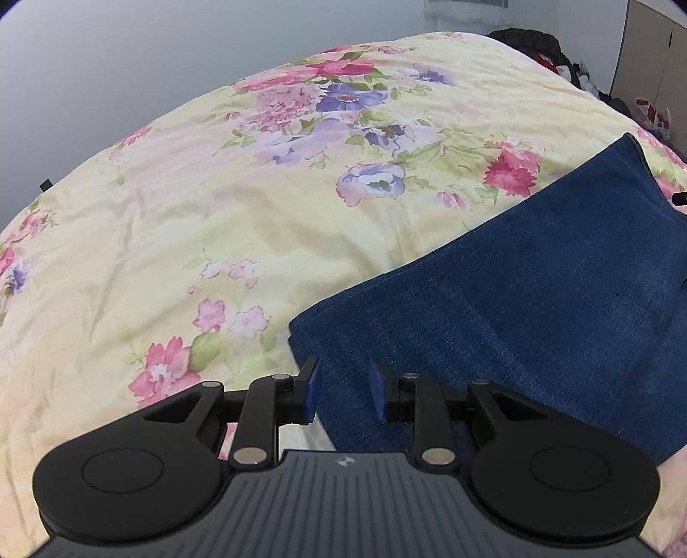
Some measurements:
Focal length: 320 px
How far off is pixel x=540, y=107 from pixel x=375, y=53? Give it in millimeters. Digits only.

366

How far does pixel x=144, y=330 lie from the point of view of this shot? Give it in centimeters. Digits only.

25.8

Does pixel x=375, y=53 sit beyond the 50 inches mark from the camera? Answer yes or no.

no

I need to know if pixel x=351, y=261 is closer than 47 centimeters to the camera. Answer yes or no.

yes

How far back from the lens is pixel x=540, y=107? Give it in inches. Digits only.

15.6

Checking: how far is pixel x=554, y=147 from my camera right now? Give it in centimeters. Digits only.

33.5

